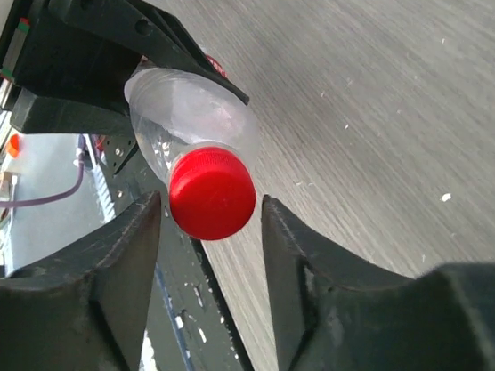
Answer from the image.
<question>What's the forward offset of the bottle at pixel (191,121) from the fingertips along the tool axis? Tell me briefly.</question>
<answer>46 mm.</answer>
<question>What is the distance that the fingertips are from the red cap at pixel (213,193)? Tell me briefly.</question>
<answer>Close to 19 mm.</answer>
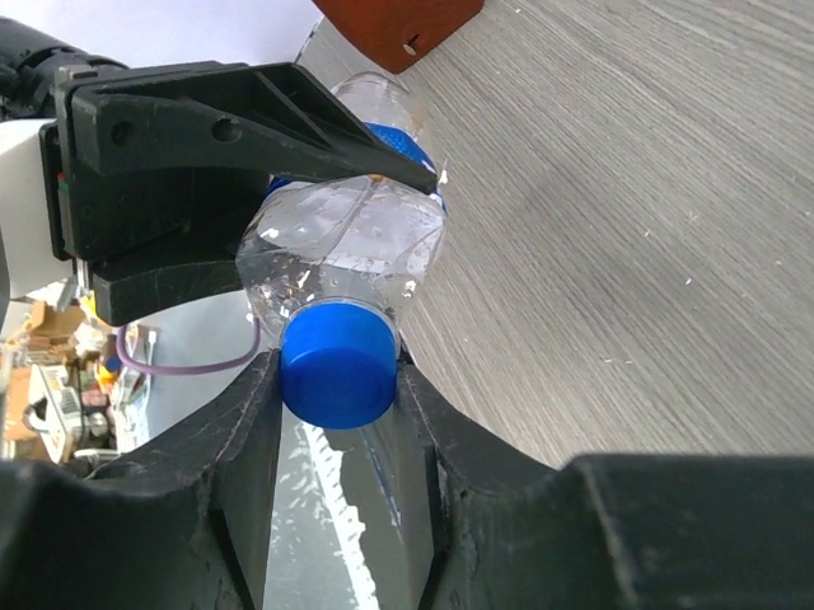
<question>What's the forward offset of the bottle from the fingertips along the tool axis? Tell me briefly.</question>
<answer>46 mm.</answer>
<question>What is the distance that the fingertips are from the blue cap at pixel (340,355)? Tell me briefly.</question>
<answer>Close to 21 mm.</answer>
